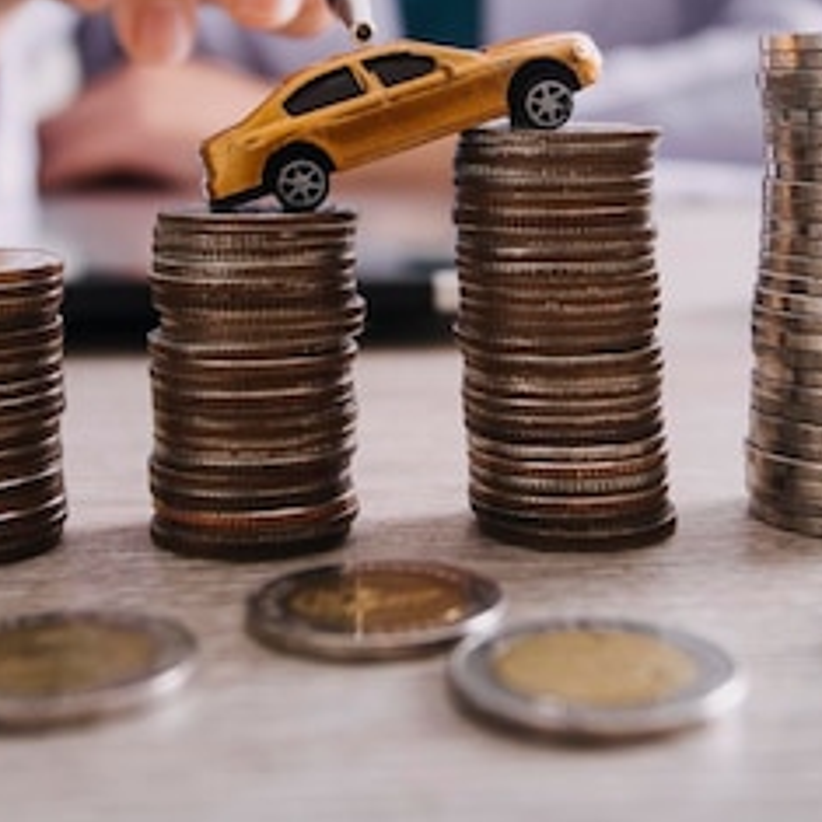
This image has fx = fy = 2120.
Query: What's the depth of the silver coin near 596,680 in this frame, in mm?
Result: 188 millimeters
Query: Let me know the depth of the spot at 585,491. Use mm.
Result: 225 millimeters
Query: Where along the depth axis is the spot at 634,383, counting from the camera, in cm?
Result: 22.9 centimeters
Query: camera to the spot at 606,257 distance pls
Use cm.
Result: 22.9 centimeters
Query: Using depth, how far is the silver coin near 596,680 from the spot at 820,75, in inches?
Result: 2.9 inches
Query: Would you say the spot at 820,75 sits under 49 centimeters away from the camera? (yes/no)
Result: Yes
